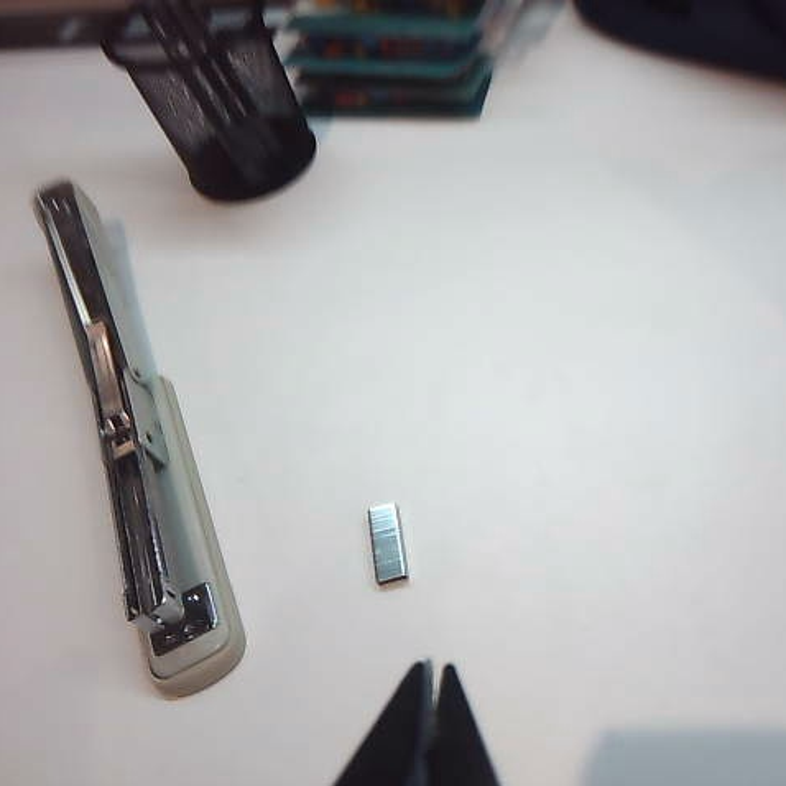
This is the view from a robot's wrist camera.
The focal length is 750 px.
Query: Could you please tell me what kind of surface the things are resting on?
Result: They are resting on a plain white surface, like a tabletop.
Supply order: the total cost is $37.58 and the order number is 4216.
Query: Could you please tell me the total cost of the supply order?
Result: $37.58
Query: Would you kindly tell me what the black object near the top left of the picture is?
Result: A black mesh pen cup
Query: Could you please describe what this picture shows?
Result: An open stapler and a small strip of staples lie on a white surface, with a black mesh cup and a stack of greenish items behind them and dark gripper tips at the bottom edge.
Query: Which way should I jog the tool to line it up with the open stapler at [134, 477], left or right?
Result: left
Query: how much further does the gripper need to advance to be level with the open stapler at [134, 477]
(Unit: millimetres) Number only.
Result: 194
